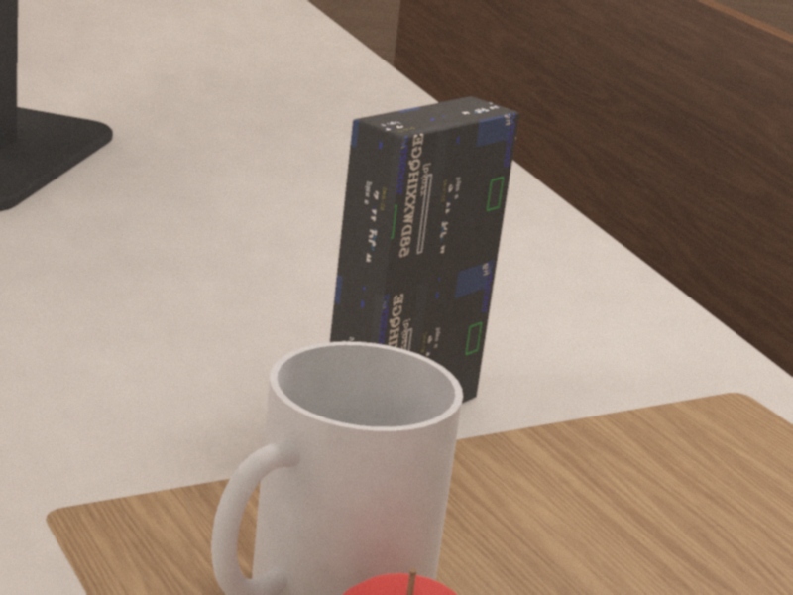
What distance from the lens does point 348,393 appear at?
0.64 m

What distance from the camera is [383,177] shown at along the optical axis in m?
0.71

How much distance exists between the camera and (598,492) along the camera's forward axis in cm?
74.4

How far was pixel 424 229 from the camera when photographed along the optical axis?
2.409 feet

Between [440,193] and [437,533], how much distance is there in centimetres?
20.1

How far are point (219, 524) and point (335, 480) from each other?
0.158 ft

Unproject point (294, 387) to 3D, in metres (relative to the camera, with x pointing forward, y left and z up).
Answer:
(0.618, 0.044, -0.038)

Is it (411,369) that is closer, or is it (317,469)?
(317,469)

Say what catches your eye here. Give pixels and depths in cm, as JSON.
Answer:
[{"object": "mug", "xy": [342, 473], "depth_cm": 56.5}]

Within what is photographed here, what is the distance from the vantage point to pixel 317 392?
2.065 feet

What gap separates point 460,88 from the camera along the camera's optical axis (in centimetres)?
192.5

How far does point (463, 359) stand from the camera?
0.80 m

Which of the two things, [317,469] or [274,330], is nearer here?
[317,469]

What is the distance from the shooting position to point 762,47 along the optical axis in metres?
1.30

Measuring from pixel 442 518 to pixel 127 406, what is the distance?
9.32 inches

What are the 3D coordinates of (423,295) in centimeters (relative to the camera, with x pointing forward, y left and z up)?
(75.3, -1.4, 0.1)

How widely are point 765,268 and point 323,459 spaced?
836mm
